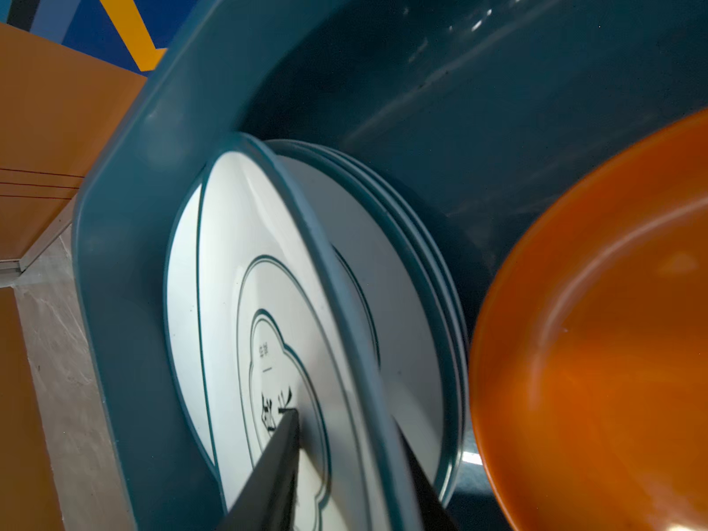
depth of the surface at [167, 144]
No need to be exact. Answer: 13cm.
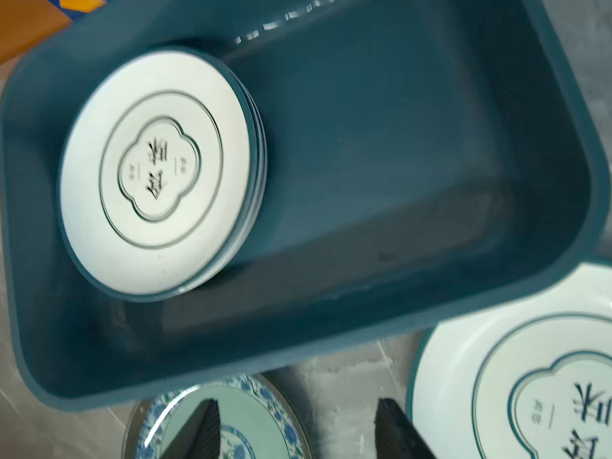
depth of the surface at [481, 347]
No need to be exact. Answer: 22cm.
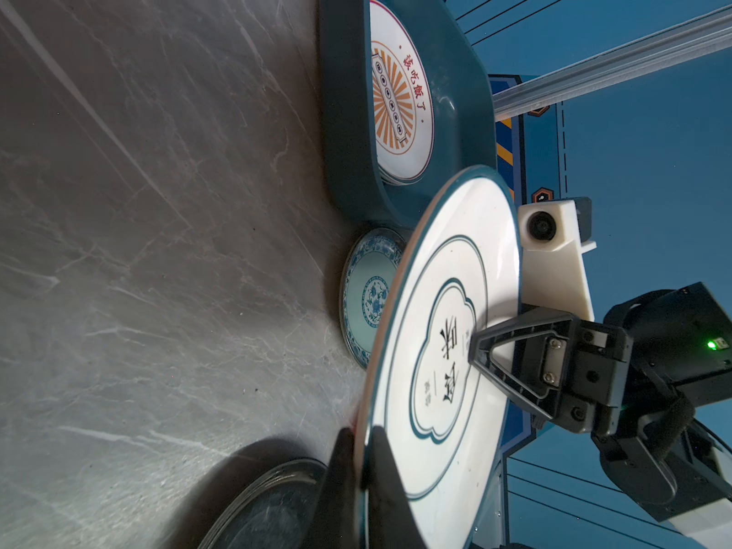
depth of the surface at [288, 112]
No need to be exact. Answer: 26cm.
